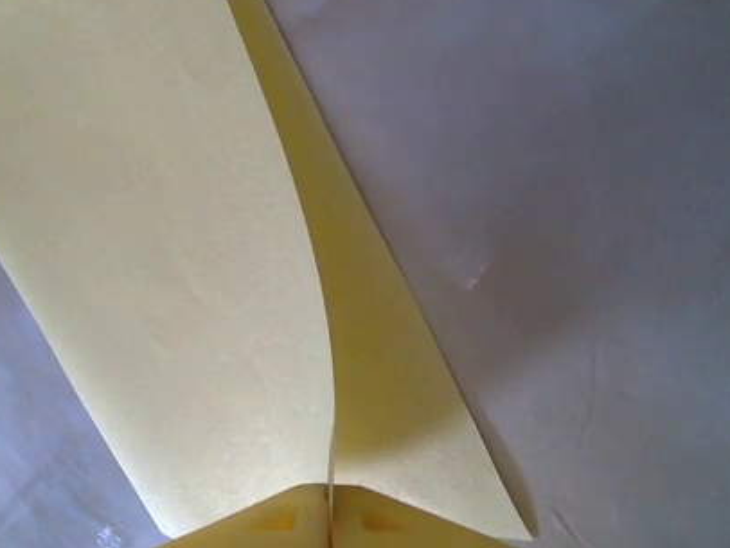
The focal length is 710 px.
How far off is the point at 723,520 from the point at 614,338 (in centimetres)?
2.1

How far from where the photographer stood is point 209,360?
0.120 meters

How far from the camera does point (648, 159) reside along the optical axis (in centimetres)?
6.1

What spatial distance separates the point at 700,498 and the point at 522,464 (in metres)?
0.020

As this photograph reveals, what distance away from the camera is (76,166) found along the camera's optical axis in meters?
0.118

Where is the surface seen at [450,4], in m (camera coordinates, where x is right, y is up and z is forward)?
(0.008, 0.025, 0.065)

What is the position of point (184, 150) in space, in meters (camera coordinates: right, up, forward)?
(-0.026, 0.018, 0.099)

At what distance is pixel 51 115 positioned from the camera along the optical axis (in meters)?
0.116

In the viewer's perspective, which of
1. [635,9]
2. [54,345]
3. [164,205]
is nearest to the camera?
[635,9]

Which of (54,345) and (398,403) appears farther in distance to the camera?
(54,345)

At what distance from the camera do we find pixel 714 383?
0.066 m

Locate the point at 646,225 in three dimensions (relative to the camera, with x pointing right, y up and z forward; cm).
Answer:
(2.5, 0.4, 6.3)

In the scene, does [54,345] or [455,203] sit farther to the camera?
[54,345]

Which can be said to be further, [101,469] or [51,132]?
[101,469]

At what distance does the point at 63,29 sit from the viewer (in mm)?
103

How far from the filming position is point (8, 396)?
0.669 feet

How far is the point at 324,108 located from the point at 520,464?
1.88 inches

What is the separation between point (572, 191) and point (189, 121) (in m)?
0.054

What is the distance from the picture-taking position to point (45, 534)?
0.245 m

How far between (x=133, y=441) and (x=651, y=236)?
0.126m

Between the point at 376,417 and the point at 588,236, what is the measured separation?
0.142 ft

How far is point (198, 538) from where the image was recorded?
0.246 feet

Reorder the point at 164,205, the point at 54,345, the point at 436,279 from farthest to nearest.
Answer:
the point at 54,345 → the point at 164,205 → the point at 436,279
